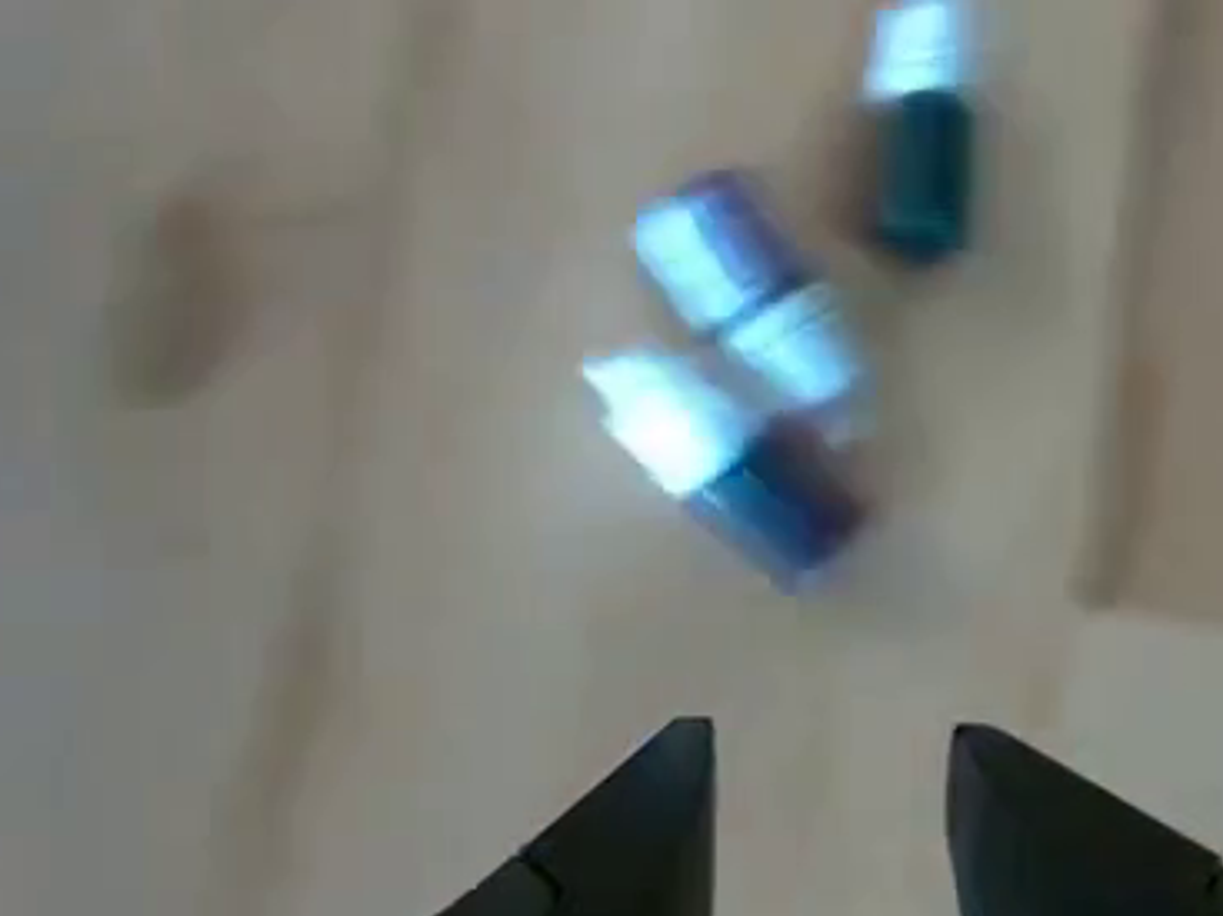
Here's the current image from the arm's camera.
The width across the purple-labelled bottle at (748,294) works out to 1.9 centimetres.
The scene depth at the purple-labelled bottle at (748,294) is 17.0 centimetres.
The estimate for the length of the purple-labelled bottle at (748,294) is 5.0 centimetres.
